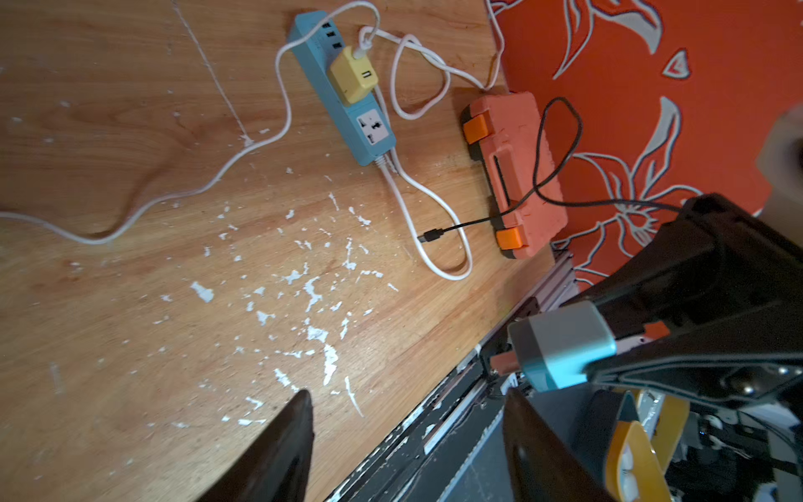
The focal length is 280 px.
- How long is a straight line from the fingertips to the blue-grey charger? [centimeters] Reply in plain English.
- From the end effector fingertips to the blue-grey charger it is 9.0 cm.
